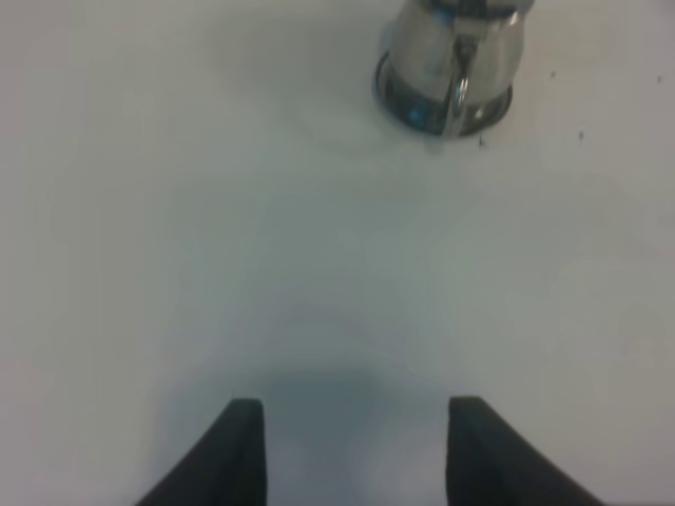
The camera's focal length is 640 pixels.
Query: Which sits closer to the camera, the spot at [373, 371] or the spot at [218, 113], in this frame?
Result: spot at [373, 371]
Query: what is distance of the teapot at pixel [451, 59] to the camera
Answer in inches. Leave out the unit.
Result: 14.5
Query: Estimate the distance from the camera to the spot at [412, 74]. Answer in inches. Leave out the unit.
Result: 15.5
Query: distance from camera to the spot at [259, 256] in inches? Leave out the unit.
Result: 14.9
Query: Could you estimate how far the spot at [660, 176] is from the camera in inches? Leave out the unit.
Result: 16.2
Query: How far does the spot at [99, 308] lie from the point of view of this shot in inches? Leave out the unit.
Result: 14.2
